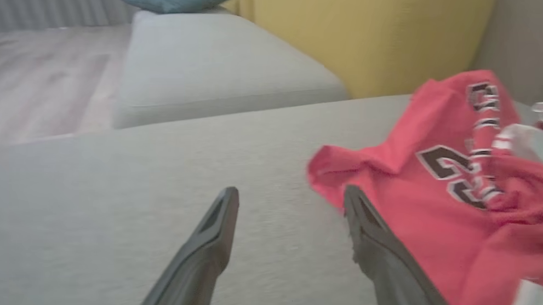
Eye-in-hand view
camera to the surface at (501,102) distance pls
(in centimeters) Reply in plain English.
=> The surface at (501,102) appears at a camera distance of 25.7 cm.
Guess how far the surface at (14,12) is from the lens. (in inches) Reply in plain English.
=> The distance between the lens and the surface at (14,12) is 110.7 in.
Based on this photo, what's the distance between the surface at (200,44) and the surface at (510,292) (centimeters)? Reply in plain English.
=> A string stretched from the surface at (200,44) to the surface at (510,292) would measure 88.5 cm.
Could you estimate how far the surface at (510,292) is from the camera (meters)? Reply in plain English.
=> From the viewpoint of this photo, the surface at (510,292) is 0.159 m away.
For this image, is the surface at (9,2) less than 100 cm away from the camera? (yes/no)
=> No
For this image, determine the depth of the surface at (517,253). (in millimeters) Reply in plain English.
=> The distance between the lens and the surface at (517,253) is 178 mm.
